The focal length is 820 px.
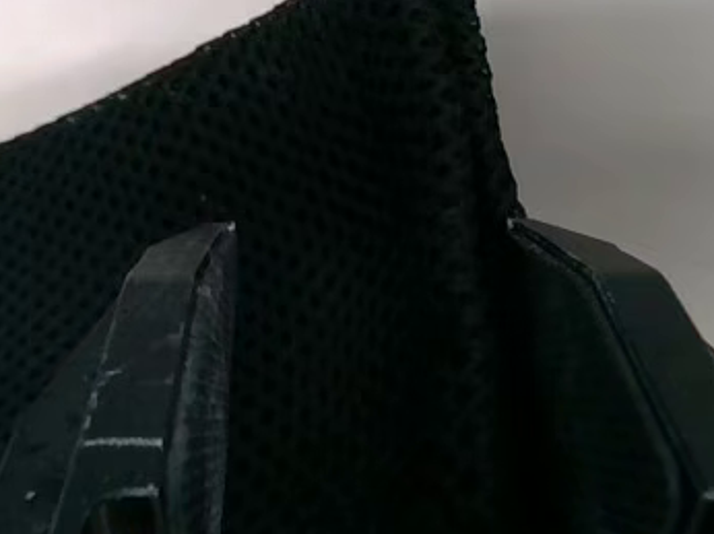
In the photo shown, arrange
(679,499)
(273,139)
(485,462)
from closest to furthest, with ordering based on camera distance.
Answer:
(679,499)
(485,462)
(273,139)

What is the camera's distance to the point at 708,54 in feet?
0.316

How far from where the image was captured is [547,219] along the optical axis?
9.3 cm

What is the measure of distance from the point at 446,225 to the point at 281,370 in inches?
1.08

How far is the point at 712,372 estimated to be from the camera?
68 mm

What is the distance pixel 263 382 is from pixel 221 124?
1.57 inches

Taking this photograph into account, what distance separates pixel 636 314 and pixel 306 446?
1.68 inches

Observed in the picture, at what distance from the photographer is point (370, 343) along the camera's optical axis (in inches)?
3.88

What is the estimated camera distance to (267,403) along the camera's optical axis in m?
0.102

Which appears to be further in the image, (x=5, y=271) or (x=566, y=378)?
(x=5, y=271)

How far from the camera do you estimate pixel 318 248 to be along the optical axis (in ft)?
0.350

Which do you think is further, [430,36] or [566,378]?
[430,36]

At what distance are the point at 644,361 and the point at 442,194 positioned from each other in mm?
36

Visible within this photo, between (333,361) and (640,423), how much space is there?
0.043m

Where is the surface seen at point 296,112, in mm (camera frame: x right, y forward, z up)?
(-9, 113, 22)

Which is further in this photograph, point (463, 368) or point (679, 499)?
point (463, 368)

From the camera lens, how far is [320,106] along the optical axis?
0.111 metres

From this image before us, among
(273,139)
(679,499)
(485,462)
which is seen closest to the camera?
(679,499)

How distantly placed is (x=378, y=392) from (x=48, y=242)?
0.071 meters

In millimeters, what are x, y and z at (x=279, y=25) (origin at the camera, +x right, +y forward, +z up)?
(-12, 120, 36)

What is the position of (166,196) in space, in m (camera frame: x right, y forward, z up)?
(-0.029, 0.123, 0.011)

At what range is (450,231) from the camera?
3.73 inches

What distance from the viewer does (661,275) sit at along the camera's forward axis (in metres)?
0.081
